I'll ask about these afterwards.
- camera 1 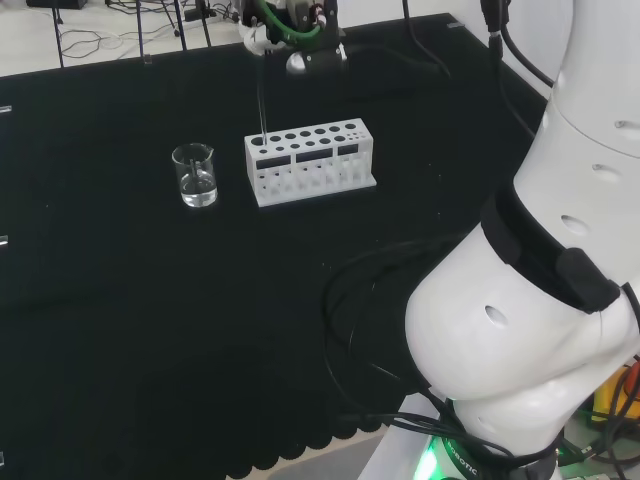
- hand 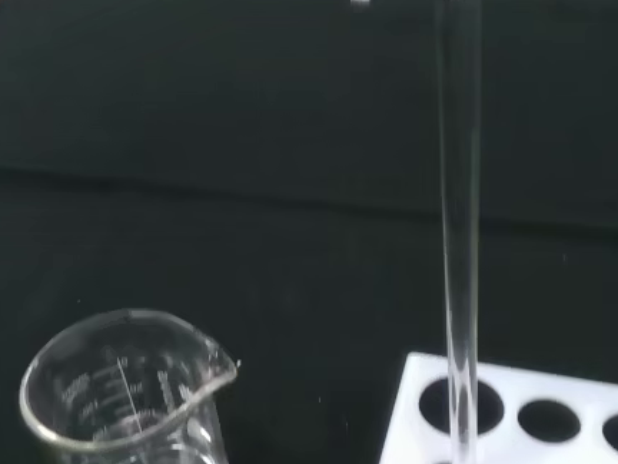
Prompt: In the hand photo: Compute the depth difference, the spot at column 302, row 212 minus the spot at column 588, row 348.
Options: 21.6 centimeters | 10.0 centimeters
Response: 10.0 centimeters

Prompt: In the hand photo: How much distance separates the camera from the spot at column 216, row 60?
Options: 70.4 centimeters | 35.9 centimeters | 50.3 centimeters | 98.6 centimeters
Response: 70.4 centimeters

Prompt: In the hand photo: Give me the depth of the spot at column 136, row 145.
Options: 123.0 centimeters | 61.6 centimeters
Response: 61.6 centimeters

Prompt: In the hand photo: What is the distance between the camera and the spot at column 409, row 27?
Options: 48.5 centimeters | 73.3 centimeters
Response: 73.3 centimeters

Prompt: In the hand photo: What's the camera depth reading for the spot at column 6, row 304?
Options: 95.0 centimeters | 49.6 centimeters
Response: 49.6 centimeters

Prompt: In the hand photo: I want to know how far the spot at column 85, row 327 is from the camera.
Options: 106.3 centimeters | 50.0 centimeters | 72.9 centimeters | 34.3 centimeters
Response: 34.3 centimeters

